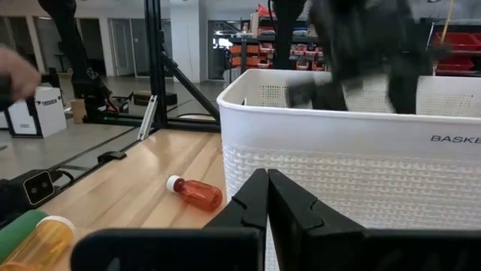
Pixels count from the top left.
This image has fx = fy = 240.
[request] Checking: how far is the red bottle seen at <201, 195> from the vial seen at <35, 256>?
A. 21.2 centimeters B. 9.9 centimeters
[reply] A
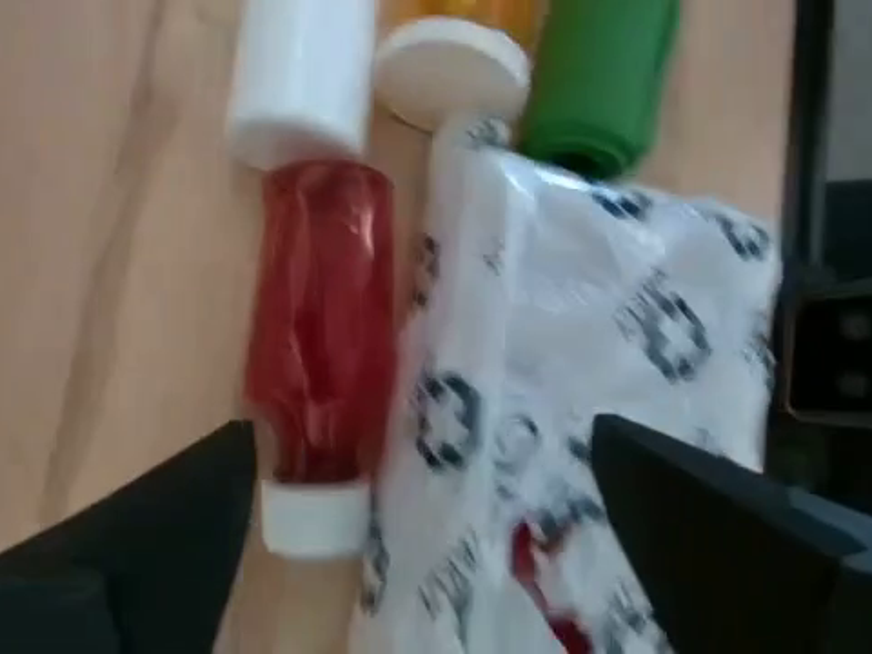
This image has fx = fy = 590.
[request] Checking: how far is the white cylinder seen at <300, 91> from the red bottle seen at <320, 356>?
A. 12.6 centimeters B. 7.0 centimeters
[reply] B
